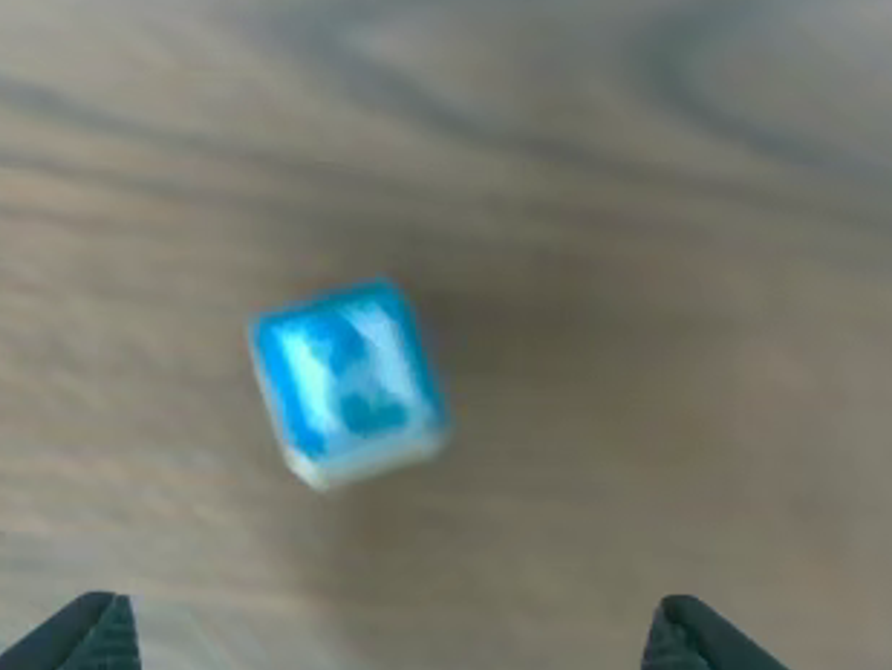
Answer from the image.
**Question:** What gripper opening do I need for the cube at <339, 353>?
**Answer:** 3.2 centimetres

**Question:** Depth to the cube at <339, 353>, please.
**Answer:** 18.4 centimetres

